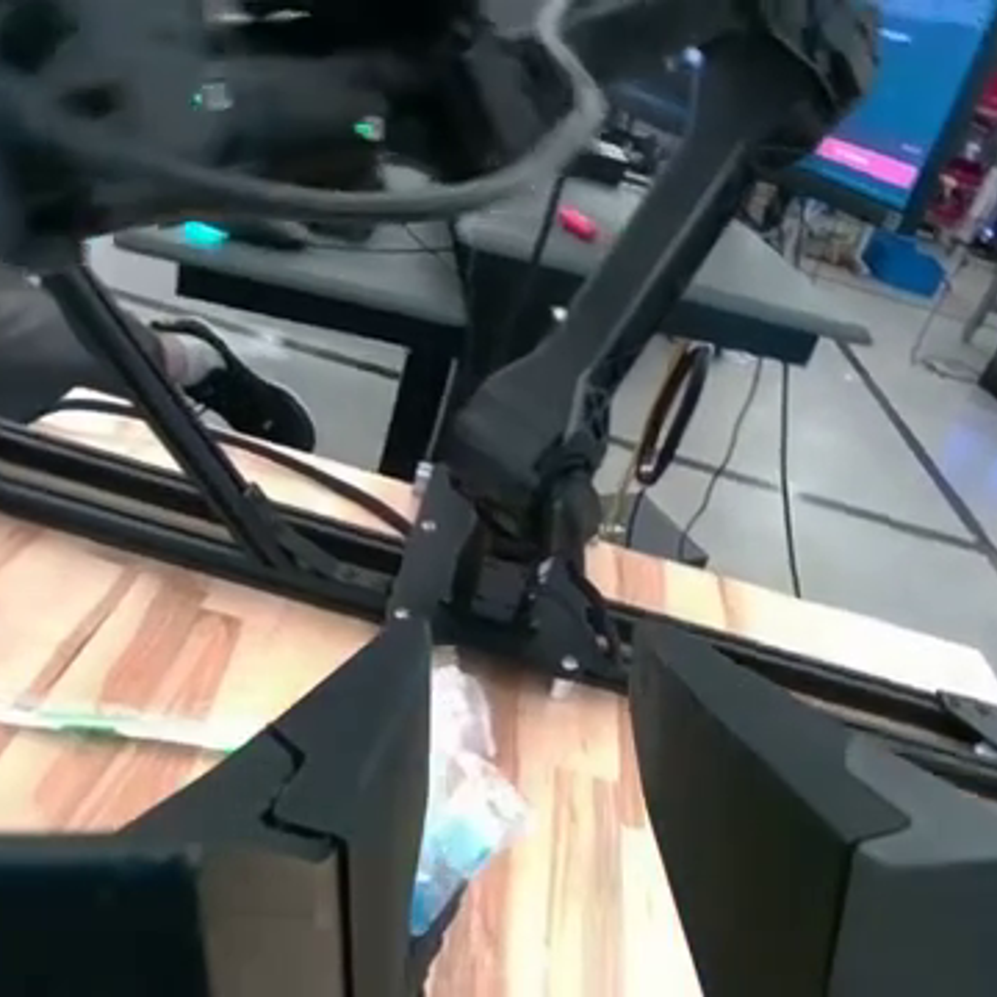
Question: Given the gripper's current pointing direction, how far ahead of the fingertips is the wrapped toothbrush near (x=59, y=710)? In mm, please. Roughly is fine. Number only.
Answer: 287

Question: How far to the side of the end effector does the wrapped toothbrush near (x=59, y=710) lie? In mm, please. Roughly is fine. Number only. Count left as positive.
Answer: 204

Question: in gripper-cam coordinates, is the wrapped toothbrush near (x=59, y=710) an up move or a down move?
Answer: down

